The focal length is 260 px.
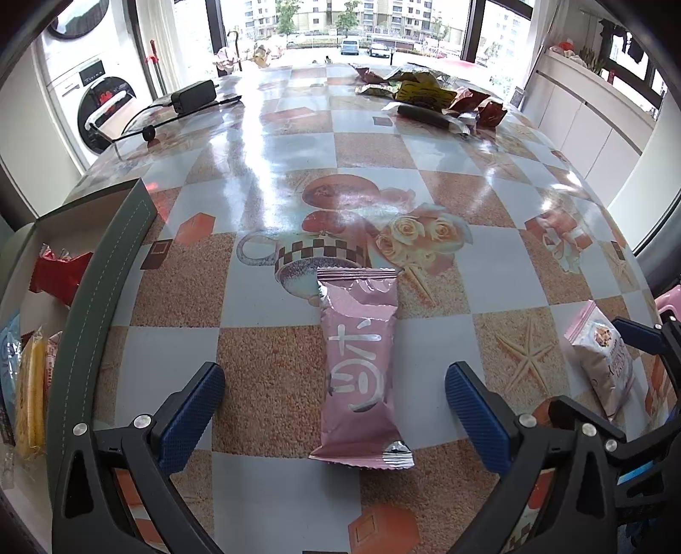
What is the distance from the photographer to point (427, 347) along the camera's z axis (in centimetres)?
11.8

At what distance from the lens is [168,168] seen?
0.202m

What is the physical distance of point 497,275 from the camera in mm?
138

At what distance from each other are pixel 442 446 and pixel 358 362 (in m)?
0.057

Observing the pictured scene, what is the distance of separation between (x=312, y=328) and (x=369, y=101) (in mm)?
303

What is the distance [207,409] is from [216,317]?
0.052 meters

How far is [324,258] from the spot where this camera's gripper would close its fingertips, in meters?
0.054

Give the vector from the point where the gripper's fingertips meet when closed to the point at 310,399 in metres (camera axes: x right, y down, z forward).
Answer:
(-0.010, 0.012, -0.024)

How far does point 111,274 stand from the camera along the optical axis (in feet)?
0.396

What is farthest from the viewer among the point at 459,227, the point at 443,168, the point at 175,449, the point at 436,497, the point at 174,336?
the point at 443,168

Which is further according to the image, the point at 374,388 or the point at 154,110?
the point at 154,110

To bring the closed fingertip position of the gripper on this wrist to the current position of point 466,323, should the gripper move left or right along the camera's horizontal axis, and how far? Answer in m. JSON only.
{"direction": "right", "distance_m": 0.069}

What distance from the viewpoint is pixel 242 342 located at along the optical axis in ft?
0.392

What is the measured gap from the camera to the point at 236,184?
7.08 inches

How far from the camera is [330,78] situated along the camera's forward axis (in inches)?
13.21

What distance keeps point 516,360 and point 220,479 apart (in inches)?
6.22

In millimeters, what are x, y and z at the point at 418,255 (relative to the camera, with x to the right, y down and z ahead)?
(48, -21, 145)

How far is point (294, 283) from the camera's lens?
0.444ft

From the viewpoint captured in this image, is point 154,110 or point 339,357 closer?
point 339,357

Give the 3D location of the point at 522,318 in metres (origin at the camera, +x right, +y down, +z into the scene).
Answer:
(0.110, 0.016, 0.124)

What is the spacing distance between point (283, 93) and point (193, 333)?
350 millimetres

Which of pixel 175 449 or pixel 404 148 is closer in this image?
pixel 175 449

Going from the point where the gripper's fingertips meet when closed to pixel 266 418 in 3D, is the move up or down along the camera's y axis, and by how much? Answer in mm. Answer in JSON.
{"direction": "down", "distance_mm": 21}

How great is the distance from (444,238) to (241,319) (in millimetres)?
128

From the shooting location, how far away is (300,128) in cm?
22.5

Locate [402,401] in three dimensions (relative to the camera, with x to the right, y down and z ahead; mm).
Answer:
(30, 49, 106)

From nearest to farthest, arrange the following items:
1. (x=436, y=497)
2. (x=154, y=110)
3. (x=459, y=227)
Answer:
(x=436, y=497) → (x=459, y=227) → (x=154, y=110)
